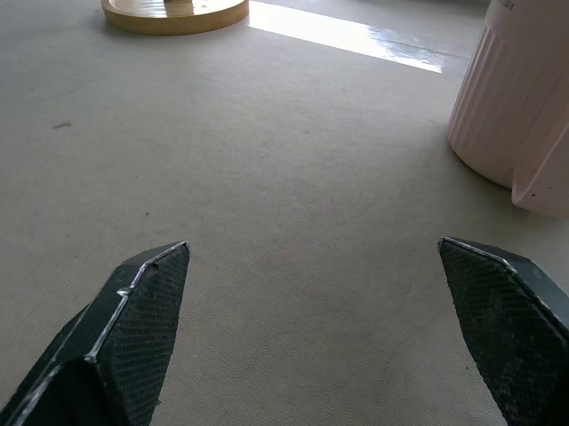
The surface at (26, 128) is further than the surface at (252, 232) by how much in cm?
5.7
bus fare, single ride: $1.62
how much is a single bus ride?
$1.62
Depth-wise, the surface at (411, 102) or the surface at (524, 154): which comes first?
surface at (524, 154)
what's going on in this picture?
two dark gripper fingers reach over a mostly bare grey surface, with a pale pink ribbed cup-like object on the right and part of a round wooden-looking piece at the top left.
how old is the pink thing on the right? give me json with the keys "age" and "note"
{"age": null, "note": "can't tell its age from a photo"}
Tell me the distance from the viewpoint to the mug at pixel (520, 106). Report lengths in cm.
13.8
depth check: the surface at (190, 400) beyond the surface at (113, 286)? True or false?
true
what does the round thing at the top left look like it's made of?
it looks like wood.
